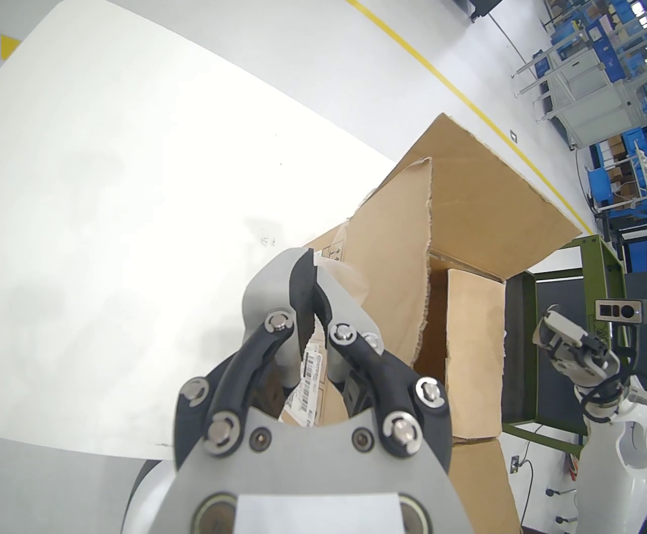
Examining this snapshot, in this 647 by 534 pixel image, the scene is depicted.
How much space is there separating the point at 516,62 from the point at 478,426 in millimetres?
4429

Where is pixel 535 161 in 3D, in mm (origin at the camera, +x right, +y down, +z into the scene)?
(2452, -1202, 2516)

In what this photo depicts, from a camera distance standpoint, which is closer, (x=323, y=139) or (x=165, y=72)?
(x=165, y=72)

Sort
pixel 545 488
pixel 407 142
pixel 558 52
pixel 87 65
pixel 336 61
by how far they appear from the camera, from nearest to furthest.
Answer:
pixel 87 65 < pixel 336 61 < pixel 407 142 < pixel 545 488 < pixel 558 52

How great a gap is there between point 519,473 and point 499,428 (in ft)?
7.32

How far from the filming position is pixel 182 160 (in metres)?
0.34

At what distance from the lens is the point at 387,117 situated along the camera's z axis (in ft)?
4.92

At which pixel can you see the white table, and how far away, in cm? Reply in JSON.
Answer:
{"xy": [102, 177], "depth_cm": 29.4}

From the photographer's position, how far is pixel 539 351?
101.5 centimetres

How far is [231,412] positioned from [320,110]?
1487mm

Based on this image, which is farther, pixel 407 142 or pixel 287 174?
pixel 407 142

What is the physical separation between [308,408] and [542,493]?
9.891ft

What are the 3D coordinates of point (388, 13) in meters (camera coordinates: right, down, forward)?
(0.558, -1.923, 1.677)

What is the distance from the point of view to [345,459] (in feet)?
0.18

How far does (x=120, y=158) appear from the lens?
30.6cm

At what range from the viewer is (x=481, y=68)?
2256 mm

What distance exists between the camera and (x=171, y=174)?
332mm

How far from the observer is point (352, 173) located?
0.48 metres
